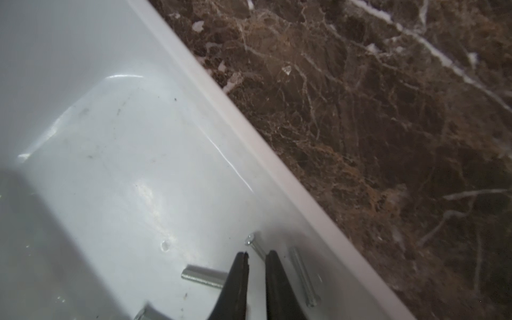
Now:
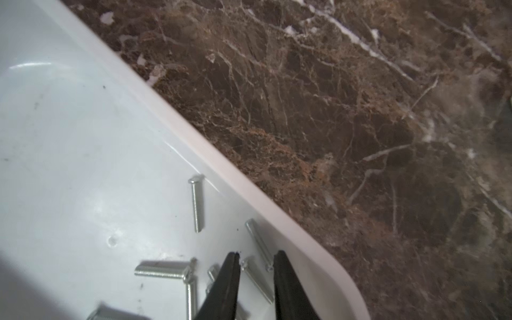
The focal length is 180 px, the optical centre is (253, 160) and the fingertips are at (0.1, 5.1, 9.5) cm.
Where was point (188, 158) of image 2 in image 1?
[245, 175]
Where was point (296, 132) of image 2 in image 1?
[366, 155]
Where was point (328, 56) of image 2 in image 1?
[413, 78]
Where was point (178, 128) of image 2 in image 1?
[247, 135]
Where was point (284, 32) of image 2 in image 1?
[365, 50]
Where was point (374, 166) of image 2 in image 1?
[457, 207]
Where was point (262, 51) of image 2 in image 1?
[339, 67]
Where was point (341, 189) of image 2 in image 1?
[412, 226]
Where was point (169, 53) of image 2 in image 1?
[248, 62]
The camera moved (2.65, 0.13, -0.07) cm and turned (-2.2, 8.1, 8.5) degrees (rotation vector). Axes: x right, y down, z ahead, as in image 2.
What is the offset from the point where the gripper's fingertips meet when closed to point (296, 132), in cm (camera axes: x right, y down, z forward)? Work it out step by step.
Match in image 1: (366, 155)
Lens distortion: small
With the camera's turn undone = (366, 155) rotated by (2.2, -8.1, -8.5) degrees = (331, 135)
Shift in x = 331 - 296 = 35 px
Pixels from centre = 331 - 253 = 78 px
Depth = (focal length * move right - pixels from centre * move ahead) / shift = (180 * 2.65 - 78 * (-0.07)) / 35 = (477 - (-5.46)) / 35 = 482.46 / 35 = 13.8 cm
Right of the camera ≈ 3.2 cm
Down from the camera ≈ -2.0 cm
Offset = (right, down, depth) - fingertips = (3.2, -2.0, 13.8) - (0.1, 5.1, 9.5) = (3.1, -7.1, 4.3) cm
If I closed now, would that point be between the fingertips? no
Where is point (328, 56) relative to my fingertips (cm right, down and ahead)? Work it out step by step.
Match in image 1: (413, 78)
Lens distortion: small
With the camera's turn undone = (413, 78) rotated by (2.2, -8.1, -8.5) degrees = (362, 59)
Shift in x = 362 - 328 = 34 px
Pixels from centre = 362 - 253 = 109 px
Depth = (focal length * move right - pixels from centre * move ahead) / shift = (180 * 2.65 - 109 * (-0.07)) / 34 = (477 - (-7.63)) / 34 = 484.63 / 34 = 14.3 cm
Right of the camera ≈ 6.0 cm
Down from the camera ≈ -7.7 cm
Offset = (right, down, depth) - fingertips = (6.0, -7.7, 14.3) - (0.1, 5.1, 9.5) = (5.9, -12.8, 4.8) cm
If I closed now, would that point be between the fingertips? no
